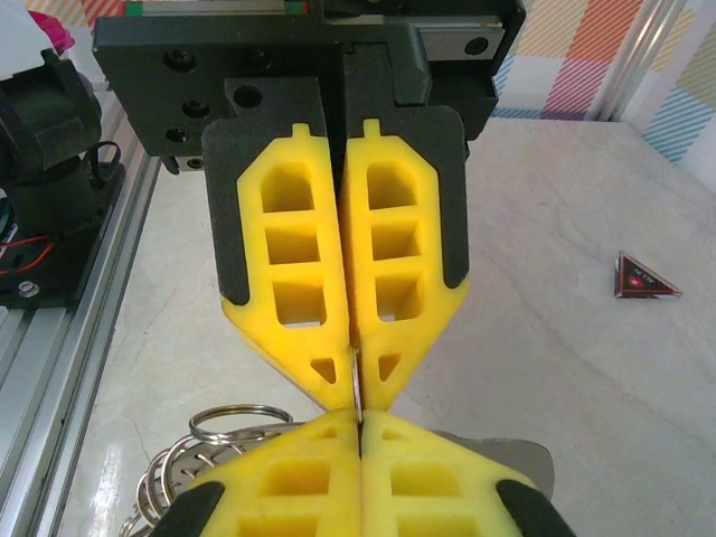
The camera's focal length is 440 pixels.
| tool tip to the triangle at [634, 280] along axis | 13 in |
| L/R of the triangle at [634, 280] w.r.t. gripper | Right |
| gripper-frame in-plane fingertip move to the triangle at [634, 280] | Right by 11 in / down by 5 in |
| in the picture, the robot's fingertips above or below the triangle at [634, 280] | Below |
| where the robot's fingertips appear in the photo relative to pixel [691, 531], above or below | Above |
